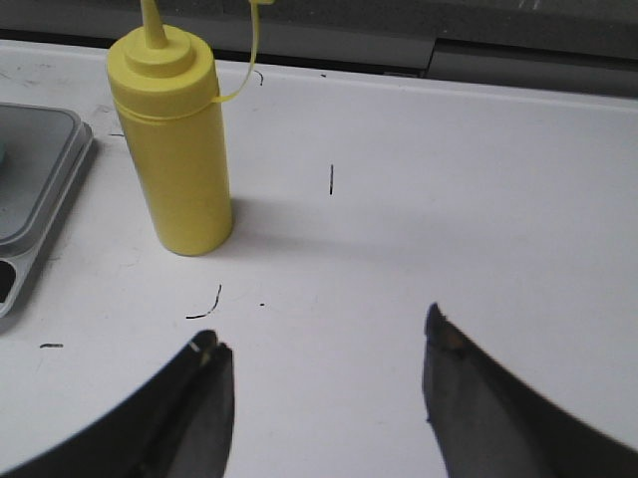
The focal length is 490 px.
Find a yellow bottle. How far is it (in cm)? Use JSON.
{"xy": [162, 75], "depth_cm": 27.2}
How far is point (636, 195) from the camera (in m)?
0.479
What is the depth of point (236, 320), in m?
0.368
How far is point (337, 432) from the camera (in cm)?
32.6
